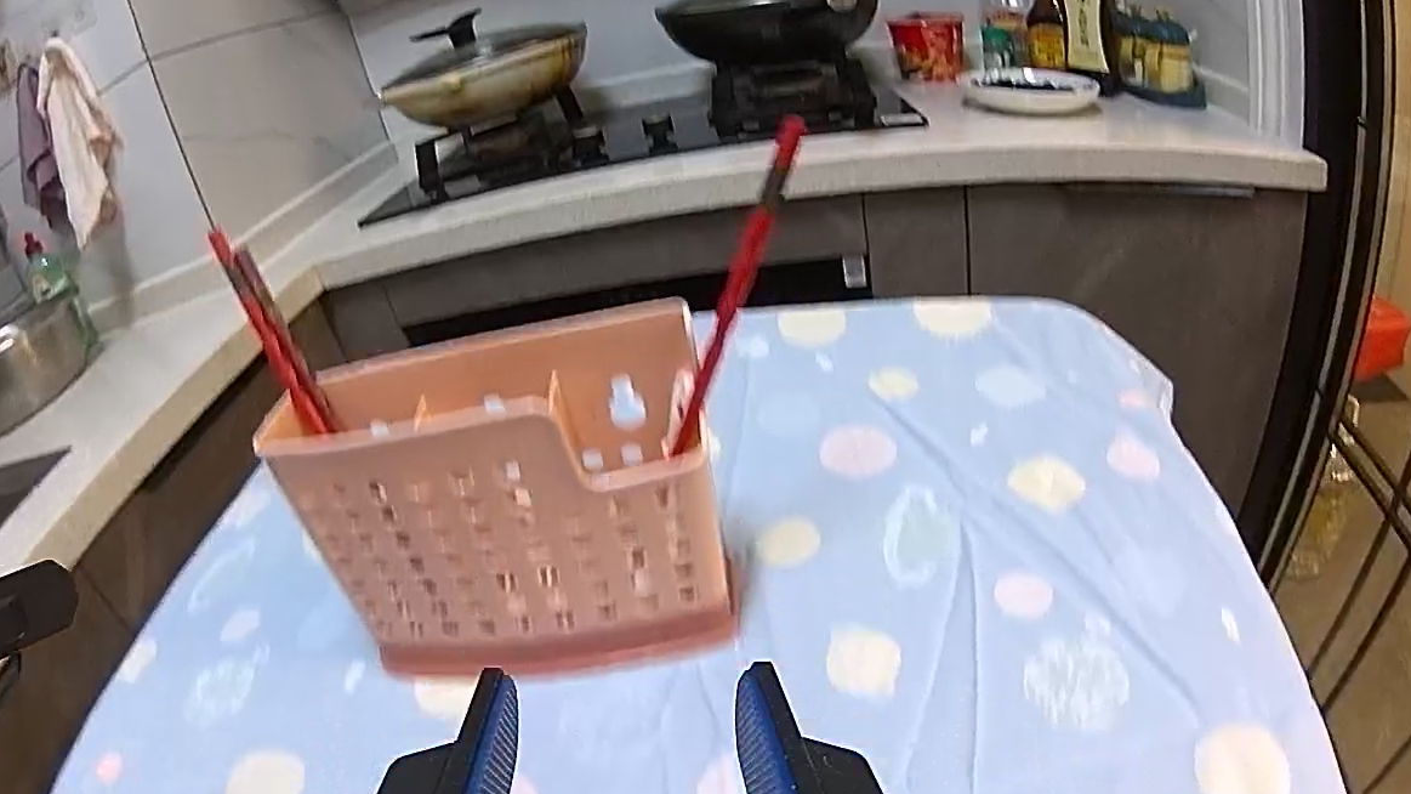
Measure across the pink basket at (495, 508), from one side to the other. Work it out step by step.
Real size ≈ 15.6 cm
Edges: (464, 340), (519, 671)
Size in pixels = √((519 - 464)² + (671 - 340)²) = 336 px
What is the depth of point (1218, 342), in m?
0.751
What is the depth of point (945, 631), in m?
0.317
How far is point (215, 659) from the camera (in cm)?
40.9
